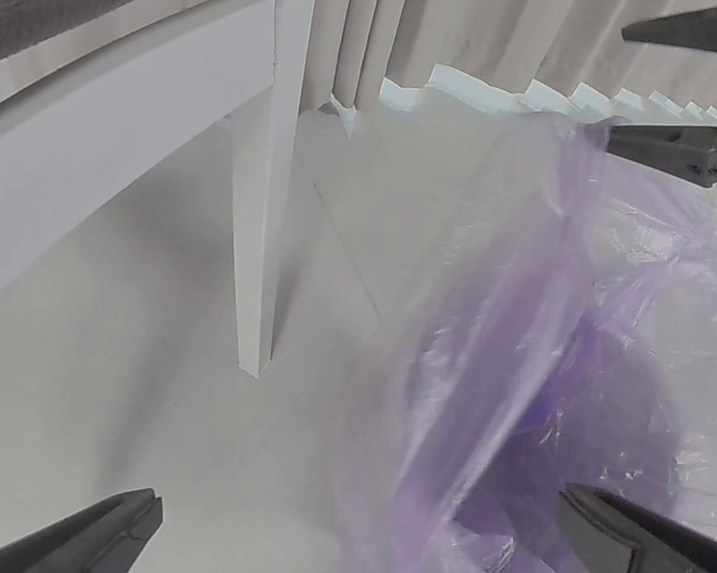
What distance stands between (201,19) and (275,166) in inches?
4.26

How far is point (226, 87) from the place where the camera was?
152mm

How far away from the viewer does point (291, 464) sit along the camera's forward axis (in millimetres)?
427

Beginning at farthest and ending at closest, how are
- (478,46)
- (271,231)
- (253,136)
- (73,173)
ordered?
1. (478,46)
2. (271,231)
3. (253,136)
4. (73,173)

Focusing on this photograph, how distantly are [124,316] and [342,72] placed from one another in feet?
1.665

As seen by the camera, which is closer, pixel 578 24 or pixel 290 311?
pixel 290 311

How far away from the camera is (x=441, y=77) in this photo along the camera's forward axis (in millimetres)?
900

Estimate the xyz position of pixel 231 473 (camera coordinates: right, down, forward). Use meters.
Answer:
(-0.127, 0.189, 0.408)

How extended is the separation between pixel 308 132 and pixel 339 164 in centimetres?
9.2

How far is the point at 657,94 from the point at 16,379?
179.1 centimetres

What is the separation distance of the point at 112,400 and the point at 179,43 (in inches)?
16.32

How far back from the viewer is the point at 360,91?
27.66 inches

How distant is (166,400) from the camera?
0.432 meters

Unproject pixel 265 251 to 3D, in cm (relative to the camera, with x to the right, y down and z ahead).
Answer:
(-6.3, -2.4, 28.7)

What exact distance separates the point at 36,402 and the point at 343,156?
56.4 centimetres

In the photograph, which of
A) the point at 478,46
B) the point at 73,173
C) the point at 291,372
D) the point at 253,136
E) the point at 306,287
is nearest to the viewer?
the point at 73,173

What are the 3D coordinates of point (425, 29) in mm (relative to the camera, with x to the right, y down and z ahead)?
(123, -461, 706)

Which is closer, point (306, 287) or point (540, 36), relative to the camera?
point (306, 287)

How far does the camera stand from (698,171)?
18.6 cm

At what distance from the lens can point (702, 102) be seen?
1.263 m

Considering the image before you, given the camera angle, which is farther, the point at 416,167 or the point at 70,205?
the point at 416,167

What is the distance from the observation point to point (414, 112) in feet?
2.706

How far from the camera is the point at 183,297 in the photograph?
19.76 inches
